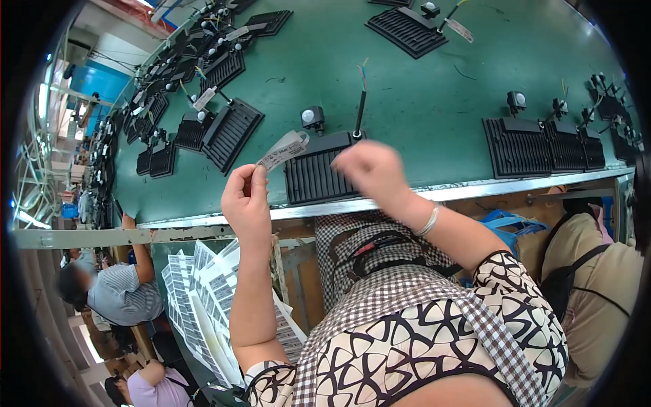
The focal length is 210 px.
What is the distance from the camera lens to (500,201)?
0.88 meters

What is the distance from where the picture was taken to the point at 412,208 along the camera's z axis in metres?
0.28

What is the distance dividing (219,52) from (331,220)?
2.418ft

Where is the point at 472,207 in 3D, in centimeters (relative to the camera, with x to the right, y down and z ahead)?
(78.8, 2.2, 97.9)

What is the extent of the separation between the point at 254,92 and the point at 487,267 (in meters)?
0.64

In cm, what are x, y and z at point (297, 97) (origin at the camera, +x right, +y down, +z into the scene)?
(-8.4, -25.2, 44.4)

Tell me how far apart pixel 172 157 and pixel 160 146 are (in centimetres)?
9.9

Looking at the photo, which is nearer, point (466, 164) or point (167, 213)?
point (466, 164)

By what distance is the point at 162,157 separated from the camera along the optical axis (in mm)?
551

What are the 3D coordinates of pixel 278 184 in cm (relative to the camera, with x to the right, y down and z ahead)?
(-11.4, -4.0, 43.3)

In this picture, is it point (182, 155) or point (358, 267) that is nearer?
point (358, 267)

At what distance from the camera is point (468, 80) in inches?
13.20

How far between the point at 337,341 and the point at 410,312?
0.09 m

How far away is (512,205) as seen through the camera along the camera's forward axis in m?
0.87

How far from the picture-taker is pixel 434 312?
181 mm

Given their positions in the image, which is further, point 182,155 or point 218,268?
point 182,155

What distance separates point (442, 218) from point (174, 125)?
0.91 m

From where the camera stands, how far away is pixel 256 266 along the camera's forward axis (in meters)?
0.26

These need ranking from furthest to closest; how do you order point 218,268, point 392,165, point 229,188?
point 218,268 > point 392,165 > point 229,188

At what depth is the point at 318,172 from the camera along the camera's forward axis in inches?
15.35

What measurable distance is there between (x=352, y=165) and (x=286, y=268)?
1.182ft

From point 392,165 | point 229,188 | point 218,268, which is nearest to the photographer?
point 229,188

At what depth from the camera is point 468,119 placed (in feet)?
1.10
